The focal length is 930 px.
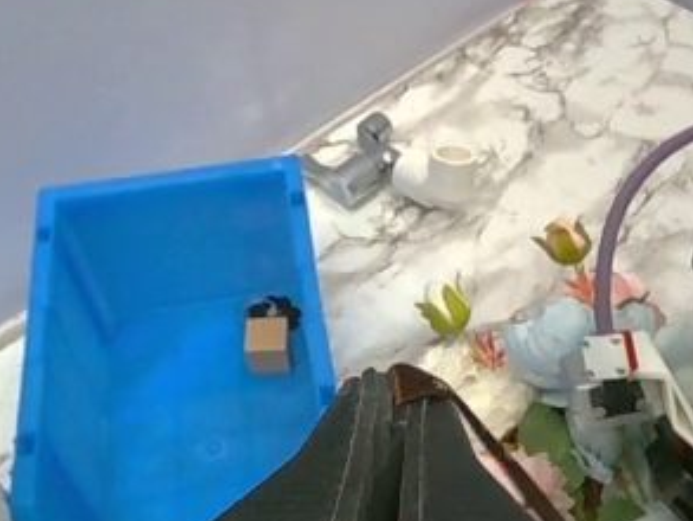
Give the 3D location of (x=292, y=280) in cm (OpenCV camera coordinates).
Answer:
(-3.5, 1.4, 62.5)

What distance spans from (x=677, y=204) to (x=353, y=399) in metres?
0.597

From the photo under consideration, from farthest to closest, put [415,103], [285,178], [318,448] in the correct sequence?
[415,103] → [285,178] → [318,448]

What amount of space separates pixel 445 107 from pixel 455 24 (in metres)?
0.097

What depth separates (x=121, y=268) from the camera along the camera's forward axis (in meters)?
0.595

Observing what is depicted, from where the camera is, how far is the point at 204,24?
619mm

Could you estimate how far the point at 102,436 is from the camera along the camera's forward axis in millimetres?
559

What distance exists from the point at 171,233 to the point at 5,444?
16.0 cm

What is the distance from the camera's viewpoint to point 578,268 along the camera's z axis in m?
0.575

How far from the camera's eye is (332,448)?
0.109m

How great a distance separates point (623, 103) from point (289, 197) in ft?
1.127

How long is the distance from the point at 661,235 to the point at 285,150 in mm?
295

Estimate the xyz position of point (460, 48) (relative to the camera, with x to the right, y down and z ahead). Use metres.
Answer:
(0.100, -0.184, 0.806)

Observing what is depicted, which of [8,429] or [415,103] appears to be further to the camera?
[415,103]

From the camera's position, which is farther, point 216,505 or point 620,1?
point 620,1

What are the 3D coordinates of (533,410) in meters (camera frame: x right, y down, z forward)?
(0.101, 0.081, 0.490)

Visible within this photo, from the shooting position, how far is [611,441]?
18.09 inches

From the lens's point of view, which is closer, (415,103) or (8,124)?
(8,124)

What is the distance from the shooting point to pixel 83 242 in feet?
1.887

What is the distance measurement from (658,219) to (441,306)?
0.213 metres

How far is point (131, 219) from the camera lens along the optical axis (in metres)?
0.568

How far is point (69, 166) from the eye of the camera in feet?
1.992

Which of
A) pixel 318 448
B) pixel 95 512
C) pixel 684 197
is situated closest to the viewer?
pixel 318 448
